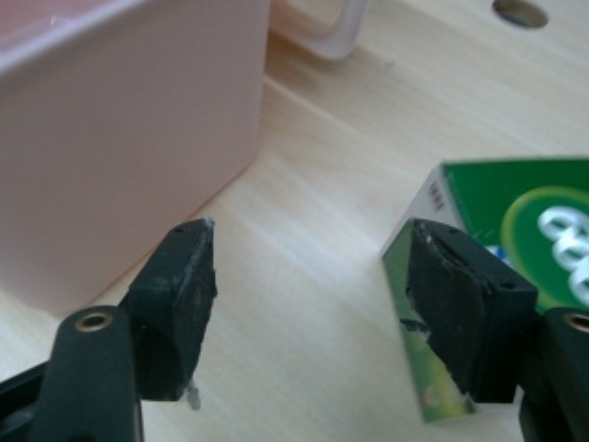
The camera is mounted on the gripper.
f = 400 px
### Which has the larger distance to the camera, point column 254, row 216 or the green carton at column 569, row 242? Answer in a sentence.
Point column 254, row 216 is the more distant one.

### What distance separates point column 494, row 37 from the camera in millimetres? Roughly is fine. Tell me briefly.
About 336 millimetres from the camera.

### Using depth, how far is point column 569, row 146 from the green carton at column 569, row 242 in millimetres? Roughly is fine. Answer in a sentence.
I get 176 millimetres.

